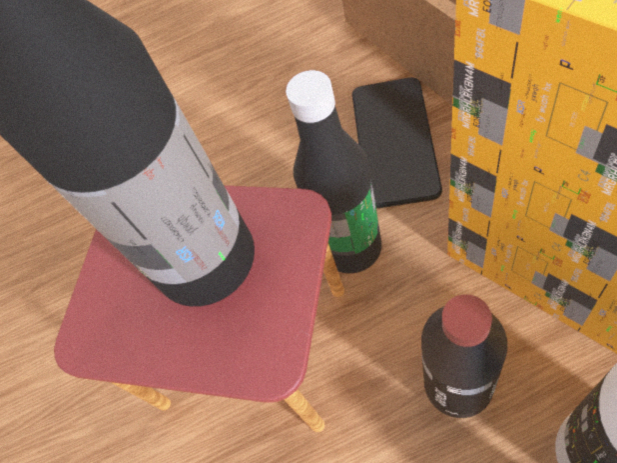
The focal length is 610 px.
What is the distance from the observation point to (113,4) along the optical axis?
0.841 m

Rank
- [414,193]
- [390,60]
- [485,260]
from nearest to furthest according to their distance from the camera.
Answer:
[485,260] → [414,193] → [390,60]

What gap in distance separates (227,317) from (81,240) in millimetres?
320

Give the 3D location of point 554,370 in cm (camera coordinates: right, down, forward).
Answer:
(20.6, 11.6, 50.8)

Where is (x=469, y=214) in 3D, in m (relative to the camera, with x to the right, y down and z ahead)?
(0.128, -0.014, 0.483)

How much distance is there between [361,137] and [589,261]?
11.44 inches

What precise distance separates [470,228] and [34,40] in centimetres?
36.6

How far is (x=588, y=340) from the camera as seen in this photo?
514 mm

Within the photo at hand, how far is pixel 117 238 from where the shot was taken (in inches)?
13.08

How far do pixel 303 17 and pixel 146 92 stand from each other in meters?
0.536

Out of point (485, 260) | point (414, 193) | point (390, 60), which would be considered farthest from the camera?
point (390, 60)

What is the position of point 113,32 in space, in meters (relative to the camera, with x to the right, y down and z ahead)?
(-0.083, -0.084, 0.258)

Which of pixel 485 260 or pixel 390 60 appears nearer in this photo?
pixel 485 260

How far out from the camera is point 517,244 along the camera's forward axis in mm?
470

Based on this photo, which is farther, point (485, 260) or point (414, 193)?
point (414, 193)

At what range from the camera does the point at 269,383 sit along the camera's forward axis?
1.257 ft

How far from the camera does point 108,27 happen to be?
256mm

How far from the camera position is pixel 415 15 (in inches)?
23.67

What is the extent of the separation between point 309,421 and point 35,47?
0.349 meters

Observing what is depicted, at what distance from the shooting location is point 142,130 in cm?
27.4

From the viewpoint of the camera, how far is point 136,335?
0.416m

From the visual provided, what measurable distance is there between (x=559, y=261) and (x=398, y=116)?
10.42 inches
